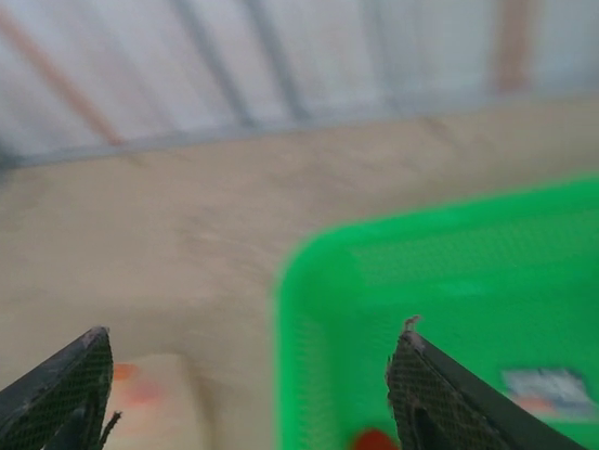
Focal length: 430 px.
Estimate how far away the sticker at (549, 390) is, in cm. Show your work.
Physical size ~ 3.7 cm
Edge pixels: (549, 369), (549, 419)
Size in the image = 419 - 369 = 50 px
Distance from the camera = focal length * physical size / size in the image = 430 * 3.7 / 50 = 31.8 cm
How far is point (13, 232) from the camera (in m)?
0.725
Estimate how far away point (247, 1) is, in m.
0.486
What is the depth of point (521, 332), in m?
0.359
